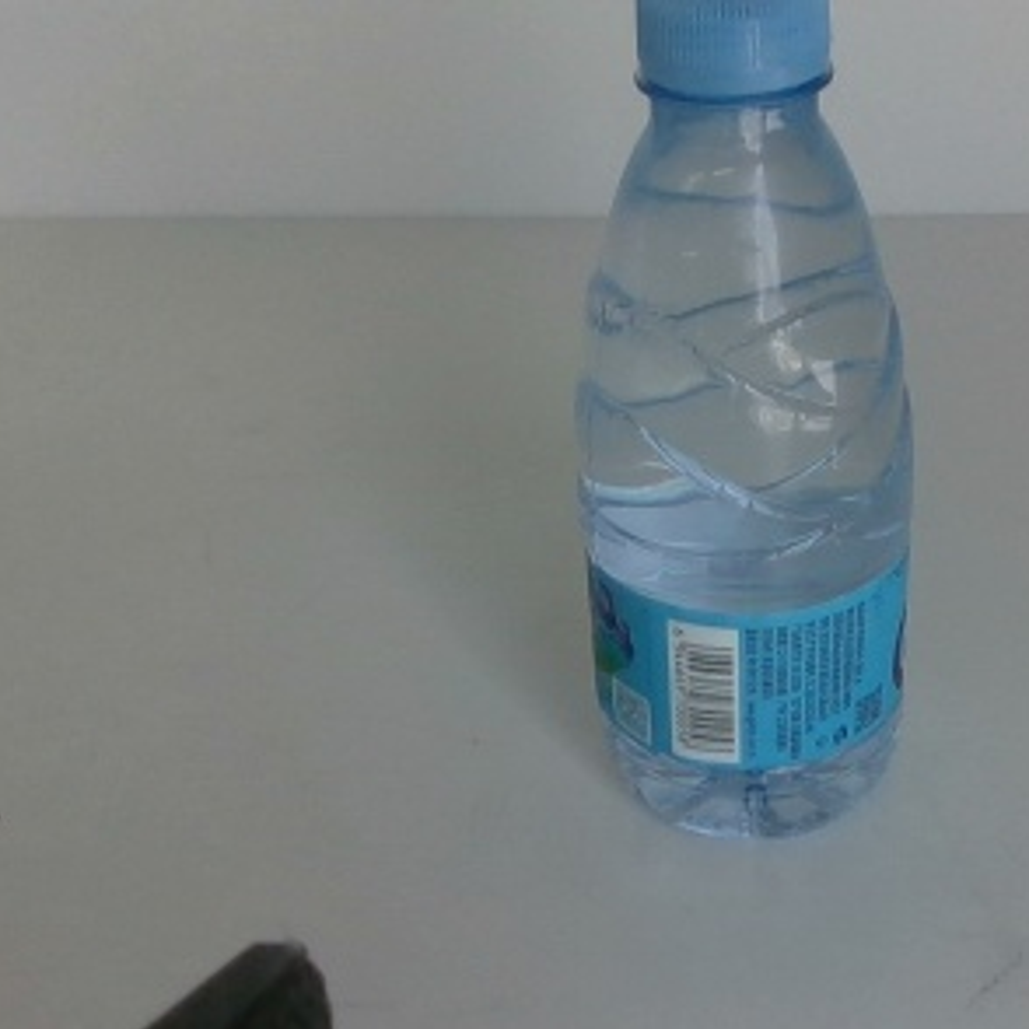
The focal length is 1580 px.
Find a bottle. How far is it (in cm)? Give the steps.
Location: (740, 400)
Opposite edges: (579, 418), (908, 418)
Size in pixels = 908 - 579 = 329 px
Actual size: about 6.1 cm
Distance = focal length * actual size / size in pixels = 1580 * 6.1 / 329 = 29.3 cm
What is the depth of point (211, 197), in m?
0.620
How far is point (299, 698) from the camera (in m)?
0.374
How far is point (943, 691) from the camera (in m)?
0.372
